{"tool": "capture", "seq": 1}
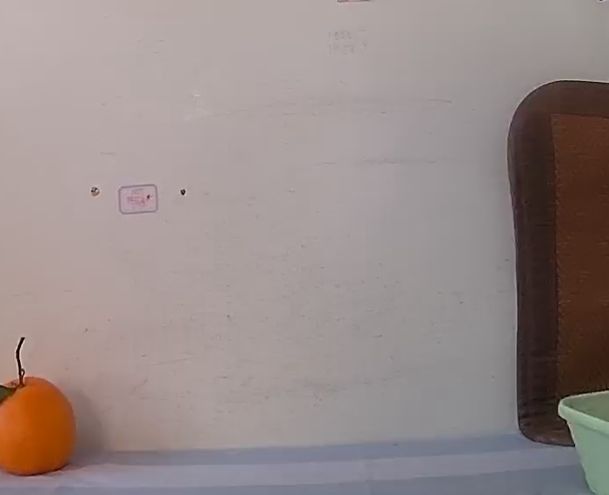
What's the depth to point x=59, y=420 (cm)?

Estimated at 47.4 cm.

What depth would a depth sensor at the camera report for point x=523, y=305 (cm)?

About 53.9 cm from the camera.

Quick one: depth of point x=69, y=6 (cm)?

About 54.9 cm.

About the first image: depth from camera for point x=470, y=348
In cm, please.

Close to 55.4 cm.

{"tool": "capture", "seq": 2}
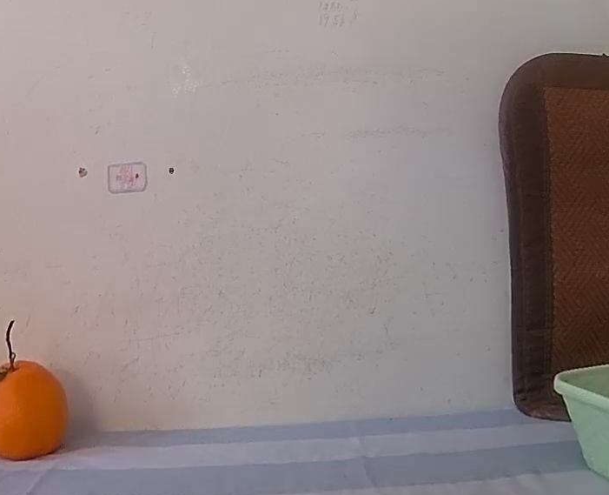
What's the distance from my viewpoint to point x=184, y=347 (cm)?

It's 54.8 cm away.

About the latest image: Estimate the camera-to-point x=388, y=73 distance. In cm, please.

That's 54.6 cm.

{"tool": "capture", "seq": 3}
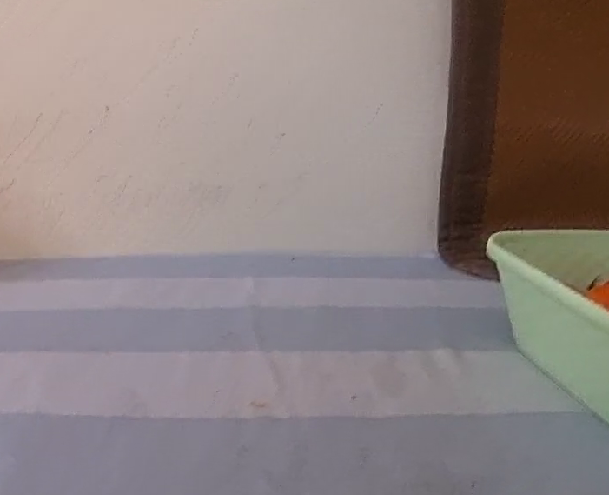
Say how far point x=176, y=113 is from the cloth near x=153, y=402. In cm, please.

Estimated: 26.1 cm.

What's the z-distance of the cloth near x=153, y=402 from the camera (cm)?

It's roughly 26.7 cm from the lens.

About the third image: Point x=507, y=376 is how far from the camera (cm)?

The depth is 30.0 cm.

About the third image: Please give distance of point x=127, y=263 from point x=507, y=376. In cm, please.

I'd say 28.6 cm.

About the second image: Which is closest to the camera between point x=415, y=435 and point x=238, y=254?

Point x=415, y=435.

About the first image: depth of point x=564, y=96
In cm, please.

About 52.9 cm.

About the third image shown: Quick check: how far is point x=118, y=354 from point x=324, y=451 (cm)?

Looks like 12.6 cm.

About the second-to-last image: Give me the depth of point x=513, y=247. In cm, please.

I'd estimate 53.6 cm.

